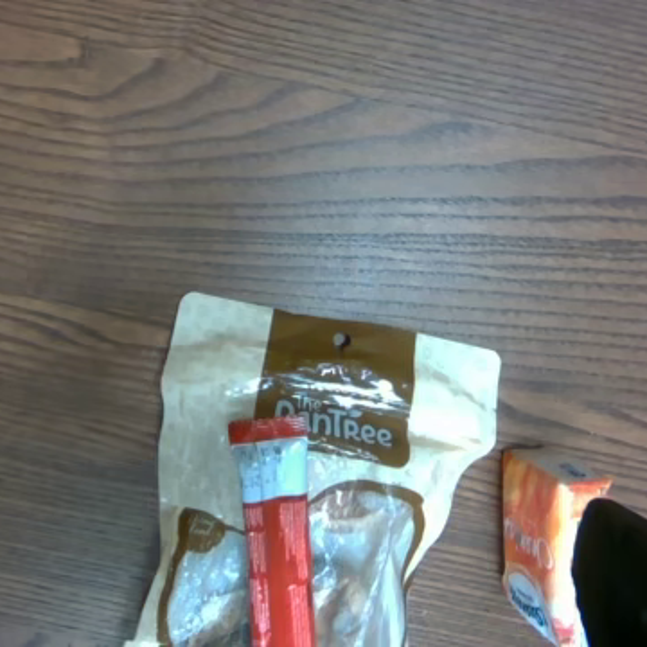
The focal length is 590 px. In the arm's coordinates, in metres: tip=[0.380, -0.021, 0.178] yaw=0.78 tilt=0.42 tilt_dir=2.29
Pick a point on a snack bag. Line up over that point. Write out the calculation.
Snack bag: at (554, 484)
Where the gripper would land: (247, 388)
Error right in the image ≈ 0.126 m
Error up in the image ≈ -0.036 m
Image right, in the arm's axes = (cos(yaw), sin(yaw)) = (cos(0.78), sin(0.78)) = (0.711, 0.703)
Image up, in the arm's axes = (-sin(yaw), cos(yaw)) = (-0.703, 0.711)
Move = error right · image right + error up · image up = 0.126 · (0.711, 0.703) + (-0.036) · (-0.703, 0.711) = (0.115, 0.063) m
Goal = tip + move = (0.380, -0.021) + (0.115, 0.063) = (0.495, 0.042) m
Distance to move = √(0.115² + 0.063²) = 0.131 m
Lined up before the move (within 0.02 m)? 0.131 ≥ 0.02, so no
